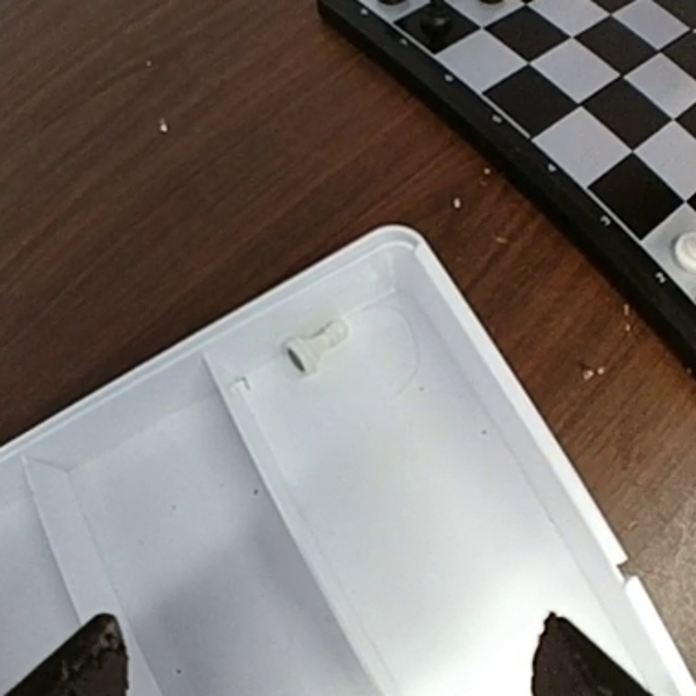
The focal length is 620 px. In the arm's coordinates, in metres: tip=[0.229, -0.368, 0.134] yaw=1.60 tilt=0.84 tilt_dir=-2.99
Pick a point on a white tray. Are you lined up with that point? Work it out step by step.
White tray: at (331, 555)
Spot straight below the gripper: (373, 617)
Gap right in the image ~ -0.015 m
Gap up in the image ~ 0.022 m
Image right, in the arm's axes = (cos(yaw), sin(yaw)) = (cos(1.60), sin(1.60)) = (-0.029, 1.000)
Image up, in the arm's axes = (-sin(yaw), cos(yaw)) = (-1.000, -0.029)
Move = gap right * image right + gap up * image up = -0.015 * (-0.029, 1.000) + 0.022 * (-1.000, -0.029) = (-0.022, -0.016) m
Target = tip + move = (0.229, -0.368) + (-0.022, -0.016) = (0.207, -0.384) m
Length of the move = sqrt((-0.022)**2 + (-0.016)**2) = 0.027 m
Lined up (within 0.02 m)? 0.027 >= 0.02, so no
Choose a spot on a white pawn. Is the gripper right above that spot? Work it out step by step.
White pawn: at (695, 246)
Spot straight below the gripper: (373, 617)
Gap right in the image ~ 0.129 m
Gap up in the image ~ 0.126 m
Image right, in the arm's axes = (cos(yaw), sin(yaw)) = (cos(1.60), sin(1.60)) = (-0.029, 1.000)
Image up, in the arm's axes = (-sin(yaw), cos(yaw)) = (-1.000, -0.029)
Move = gap right * image right + gap up * image up = 0.129 * (-0.029, 1.000) + 0.126 * (-1.000, -0.029) = (-0.130, 0.125) m
Target = tip + move = (0.229, -0.368) + (-0.130, 0.125) = (0.099, -0.243) m
Length of the move = sqrt((-0.130)**2 + 0.125**2) = 0.180 m
Lined up (within 0.02 m)? 0.180 >= 0.02, so no
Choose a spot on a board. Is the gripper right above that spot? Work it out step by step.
Board: at (625, 87)
Spot straight below the gripper: (373, 617)
Gap right in the image ~ 0.123 m
Gap up in the image ~ 0.215 m
Image right, in the arm's axes = (cos(yaw), sin(yaw)) = (cos(1.60), sin(1.60)) = (-0.029, 1.000)
Image up, in the arm's axes = (-sin(yaw), cos(yaw)) = (-1.000, -0.029)
Move = gap right * image right + gap up * image up = 0.123 * (-0.029, 1.000) + 0.215 * (-1.000, -0.029) = (-0.219, 0.117) m
Target = tip + move = (0.229, -0.368) + (-0.219, 0.117) = (0.010, -0.251) m
Length of the move = sqrt((-0.219)**2 + 0.117**2) = 0.248 m
Lined up (within 0.02 m)? 0.248 >= 0.02, so no
